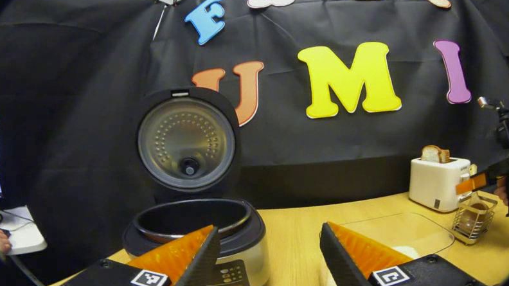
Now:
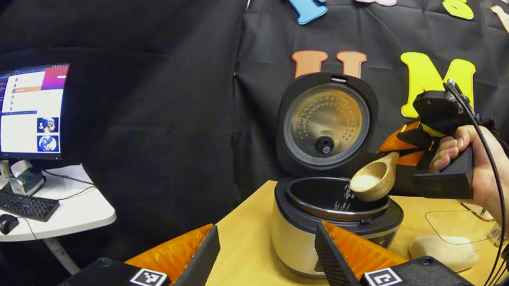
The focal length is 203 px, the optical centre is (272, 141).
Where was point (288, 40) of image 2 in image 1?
[189, 63]
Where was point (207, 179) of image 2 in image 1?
[134, 214]
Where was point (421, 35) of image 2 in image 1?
[320, 28]
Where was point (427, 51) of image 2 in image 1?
[328, 42]
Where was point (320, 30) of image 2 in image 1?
[218, 46]
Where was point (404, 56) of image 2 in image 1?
[301, 54]
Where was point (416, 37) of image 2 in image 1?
[314, 31]
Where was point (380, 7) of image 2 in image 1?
[277, 9]
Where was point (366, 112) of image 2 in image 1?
[225, 122]
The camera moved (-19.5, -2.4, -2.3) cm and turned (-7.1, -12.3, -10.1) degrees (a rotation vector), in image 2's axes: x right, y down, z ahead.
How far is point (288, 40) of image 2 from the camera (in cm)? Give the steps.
Match in image 1: (189, 63)
Lens distortion: too large to triangulate
Depth by eye: about 82.0 cm
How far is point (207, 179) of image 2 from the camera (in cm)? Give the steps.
Match in image 1: (134, 214)
Lens distortion: too large to triangulate
Depth by eye: about 86.2 cm
